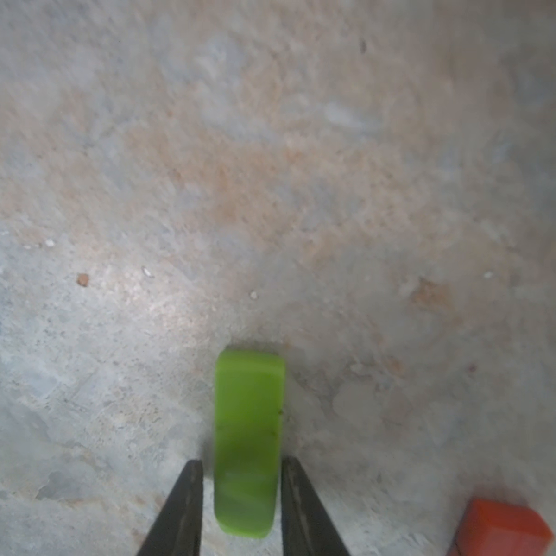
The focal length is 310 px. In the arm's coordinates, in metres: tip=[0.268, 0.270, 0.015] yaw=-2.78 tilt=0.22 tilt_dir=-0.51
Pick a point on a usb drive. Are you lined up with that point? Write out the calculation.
Usb drive: at (499, 529)
Going straight down, the gripper lands at: (243, 472)
Offset right in the picture ~ 0.069 m
Offset up in the picture ~ -0.004 m
Picture right, in the arm's axes = (cos(yaw), sin(yaw)) = (cos(-2.78), sin(-2.78)) = (-0.935, -0.354)
Picture up, in the arm's axes = (-sin(yaw), cos(yaw)) = (0.354, -0.935)
Move = offset right * picture right + offset up * picture up = 0.069 * (-0.935, -0.354) + (-0.004) * (0.354, -0.935) = (-0.066, -0.021) m
Target = tip + move = (0.268, 0.270) + (-0.066, -0.021) = (0.202, 0.249) m
Distance to move = sqrt((-0.066)**2 + (-0.021)**2) = 0.069 m
Lined up (within 0.02 m)? 0.069 >= 0.02, so no
